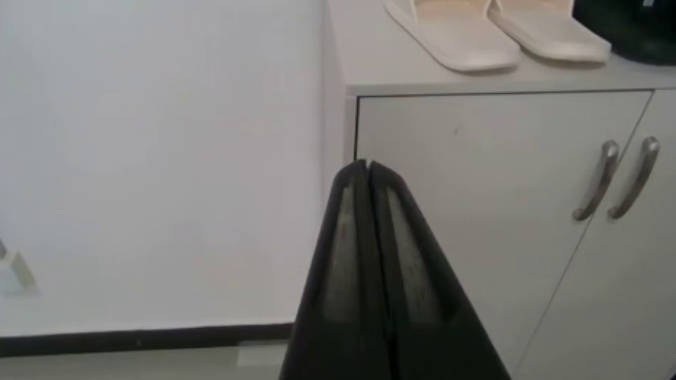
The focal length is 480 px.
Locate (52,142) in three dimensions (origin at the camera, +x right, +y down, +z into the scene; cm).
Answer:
(-36.1, -6.0, 58.9)

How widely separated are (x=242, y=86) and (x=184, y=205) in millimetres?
206

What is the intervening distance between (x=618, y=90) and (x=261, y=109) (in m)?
0.387

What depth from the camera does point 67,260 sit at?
0.712 metres

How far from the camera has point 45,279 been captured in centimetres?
73.4

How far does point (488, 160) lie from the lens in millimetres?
363

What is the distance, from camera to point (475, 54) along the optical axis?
324 millimetres

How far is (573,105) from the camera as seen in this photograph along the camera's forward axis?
343mm

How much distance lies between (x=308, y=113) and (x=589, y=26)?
0.323 metres

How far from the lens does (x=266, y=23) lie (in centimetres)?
52.8

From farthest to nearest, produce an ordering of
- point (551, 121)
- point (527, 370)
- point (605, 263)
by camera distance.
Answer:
1. point (527, 370)
2. point (605, 263)
3. point (551, 121)

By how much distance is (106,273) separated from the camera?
73.8 cm

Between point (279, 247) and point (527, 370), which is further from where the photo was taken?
point (279, 247)

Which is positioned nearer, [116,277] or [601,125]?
[601,125]

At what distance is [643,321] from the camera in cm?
53.4

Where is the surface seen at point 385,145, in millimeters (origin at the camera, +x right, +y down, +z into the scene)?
(33, -32, 338)

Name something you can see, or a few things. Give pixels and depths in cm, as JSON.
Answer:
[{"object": "cabinet", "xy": [476, 206], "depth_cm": 39.3}, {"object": "cream slippers", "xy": [496, 15], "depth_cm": 38.2}]

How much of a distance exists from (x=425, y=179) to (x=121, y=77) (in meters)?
0.389
